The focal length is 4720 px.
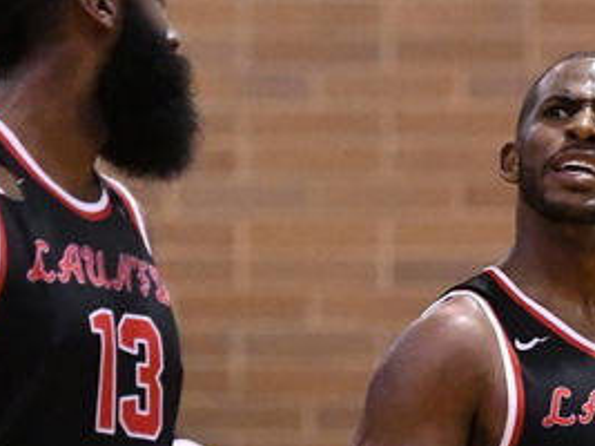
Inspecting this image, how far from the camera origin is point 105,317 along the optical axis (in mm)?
6553

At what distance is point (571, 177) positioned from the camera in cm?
821

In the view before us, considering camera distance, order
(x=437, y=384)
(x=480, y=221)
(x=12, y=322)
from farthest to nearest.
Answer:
(x=480, y=221) > (x=437, y=384) > (x=12, y=322)

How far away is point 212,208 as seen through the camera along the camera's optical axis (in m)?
14.4

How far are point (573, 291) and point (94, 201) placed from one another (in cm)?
171

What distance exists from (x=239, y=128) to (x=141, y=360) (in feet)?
25.4

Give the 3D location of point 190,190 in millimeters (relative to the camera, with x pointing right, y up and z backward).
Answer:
(-326, 98, -14390)

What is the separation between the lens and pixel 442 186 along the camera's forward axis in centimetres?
1429

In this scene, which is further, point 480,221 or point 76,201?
point 480,221

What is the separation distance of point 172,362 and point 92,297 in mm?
292

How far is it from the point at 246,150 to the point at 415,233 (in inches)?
22.9

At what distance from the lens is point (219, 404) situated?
47.1ft

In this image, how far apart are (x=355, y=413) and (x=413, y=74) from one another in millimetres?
1042

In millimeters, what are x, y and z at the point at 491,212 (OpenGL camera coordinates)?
(586, 30, -14245)

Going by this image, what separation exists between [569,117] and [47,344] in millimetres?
2141

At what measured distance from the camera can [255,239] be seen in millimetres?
14378

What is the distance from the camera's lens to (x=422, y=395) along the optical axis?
25.7ft

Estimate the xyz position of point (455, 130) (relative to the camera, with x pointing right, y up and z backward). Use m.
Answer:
(0.48, 0.28, -14.29)

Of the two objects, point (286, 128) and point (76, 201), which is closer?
point (76, 201)

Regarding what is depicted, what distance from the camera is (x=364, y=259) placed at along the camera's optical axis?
47.0ft

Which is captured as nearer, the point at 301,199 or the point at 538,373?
the point at 538,373

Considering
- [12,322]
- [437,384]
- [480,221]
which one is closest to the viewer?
[12,322]

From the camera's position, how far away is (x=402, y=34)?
47.0 feet
